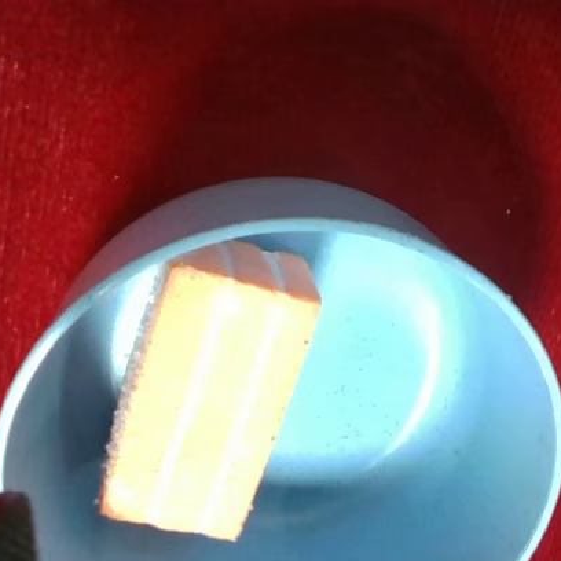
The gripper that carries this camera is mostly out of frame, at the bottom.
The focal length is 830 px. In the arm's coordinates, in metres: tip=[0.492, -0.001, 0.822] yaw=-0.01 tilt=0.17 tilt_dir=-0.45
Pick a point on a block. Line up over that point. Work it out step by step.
Block: at (212, 392)
Going straight down, the gripper lands at: (290, 340)
Offset right in the picture ≈ -0.018 m
Offset up in the picture ≈ -0.011 m
Picture right, in the arm's axes = (cos(yaw), sin(yaw)) = (cos(-0.01), sin(-0.01)) = (1.000, -0.010)
Picture up, in the arm's axes = (-sin(yaw), cos(yaw)) = (0.010, 1.000)
Move = offset right × picture right + offset up × picture up = -0.018 × (1.000, -0.010) + (-0.011) × (0.010, 1.000) = (-0.018, -0.011) m
Target = tip + move = (0.492, -0.001) + (-0.018, -0.011) = (0.474, -0.012) m
Distance to move = √((-0.018)² + (-0.011)²) = 0.021 m
Already lined up (within 0.02 m)? 0.021 ≥ 0.02, so no
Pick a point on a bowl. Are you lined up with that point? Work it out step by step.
Bowl: at (521, 414)
Going straight down, the gripper lands at: (290, 340)
Offset right in the picture ≈ 0.050 m
Offset up in the picture ≈ -0.017 m
Picture right, in the arm's axes = (cos(yaw), sin(yaw)) = (cos(-0.01), sin(-0.01)) = (1.000, -0.010)
Picture up, in the arm's axes = (-sin(yaw), cos(yaw)) = (0.010, 1.000)
Move = offset right × picture right + offset up × picture up = 0.050 × (1.000, -0.010) + (-0.017) × (0.010, 1.000) = (0.050, -0.018) m
Target = tip + move = (0.492, -0.001) + (0.050, -0.018) = (0.542, -0.019) m
Distance to move = √(0.050² + (-0.018)²) = 0.053 m
Lined up (within 0.02 m)? 0.053 ≥ 0.02, so no
